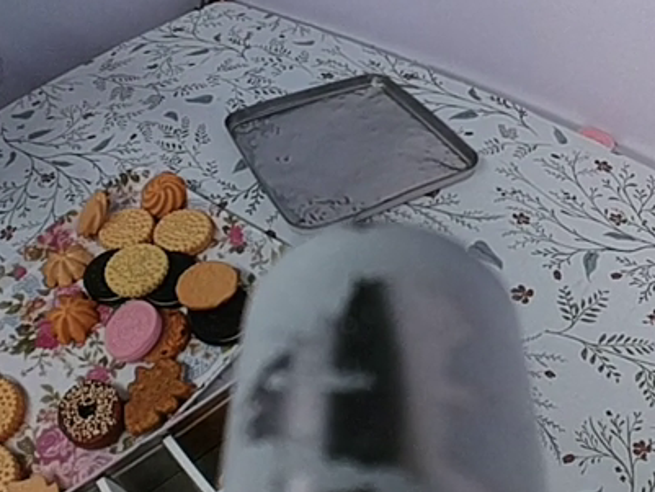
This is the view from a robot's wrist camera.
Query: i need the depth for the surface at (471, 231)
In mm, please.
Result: Roughly 431 millimetres.
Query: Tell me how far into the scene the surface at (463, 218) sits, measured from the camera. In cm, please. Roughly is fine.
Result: The camera is 44 centimetres from the surface at (463, 218).
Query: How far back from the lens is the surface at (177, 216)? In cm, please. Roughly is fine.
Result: I'd say 43 centimetres.
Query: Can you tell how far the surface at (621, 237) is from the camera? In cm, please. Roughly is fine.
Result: It's about 42 centimetres away.
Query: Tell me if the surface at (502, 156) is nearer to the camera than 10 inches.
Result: Nope.
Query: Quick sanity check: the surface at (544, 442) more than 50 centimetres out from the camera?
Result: Nope.
